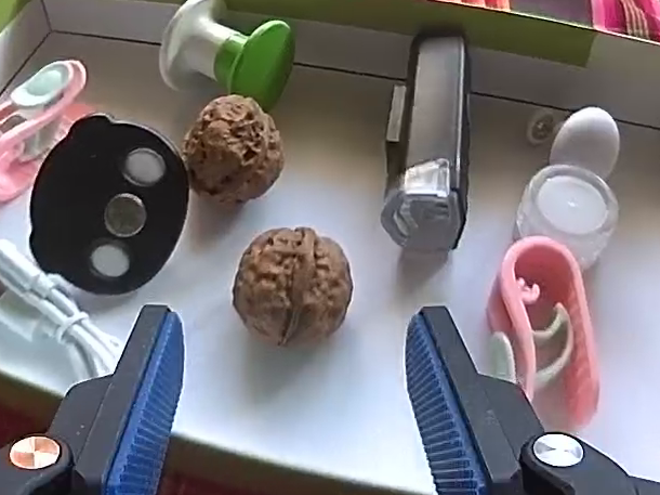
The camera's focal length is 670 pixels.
- How wide is the walnut @ column 295, row 278, so I know how far to open the claw? No need to be exact. Tell me briefly.
- About 28 mm.
- How far from the camera would you say the white tray @ column 307, row 425 is? No need to be exact. Tell me briefly.
- About 149 mm.
